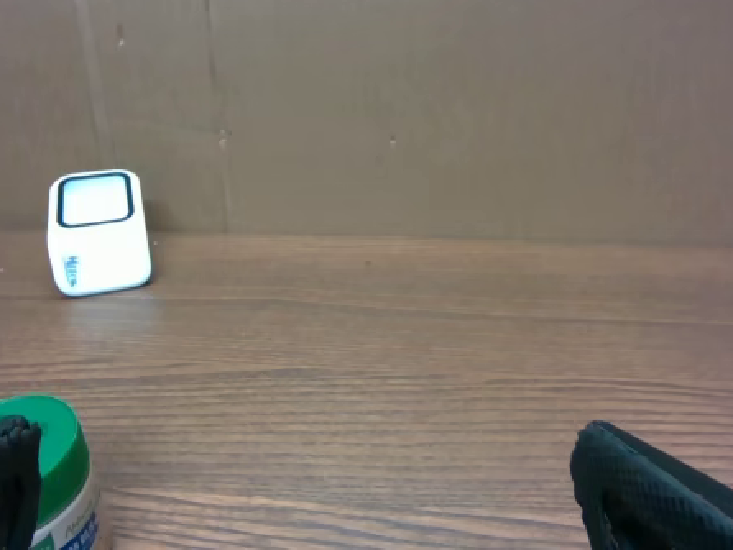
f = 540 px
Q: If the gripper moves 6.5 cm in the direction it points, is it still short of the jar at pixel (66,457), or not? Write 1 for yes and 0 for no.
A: 1
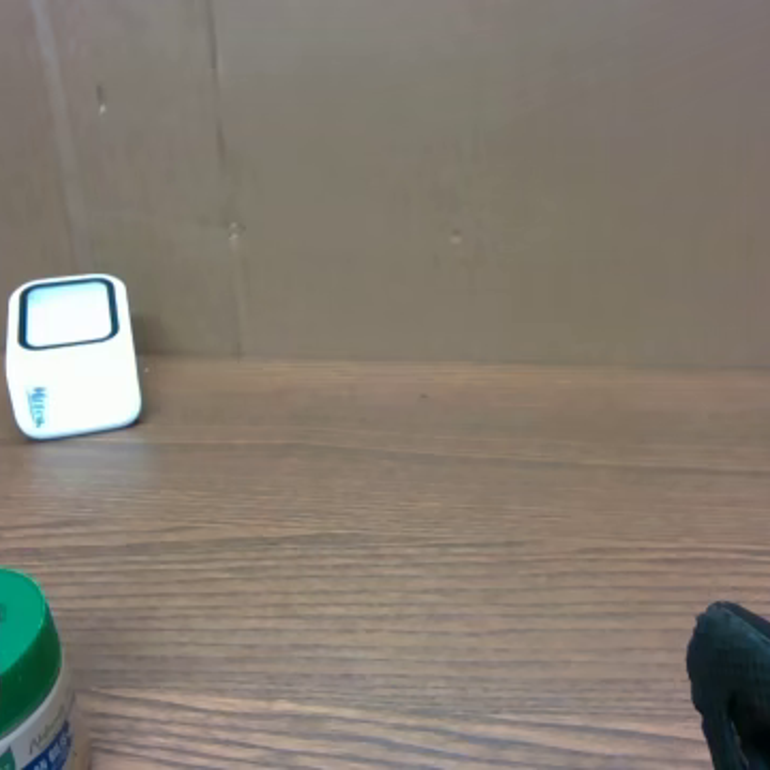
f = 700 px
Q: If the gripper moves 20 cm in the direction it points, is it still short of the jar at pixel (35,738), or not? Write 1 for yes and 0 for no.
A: 0
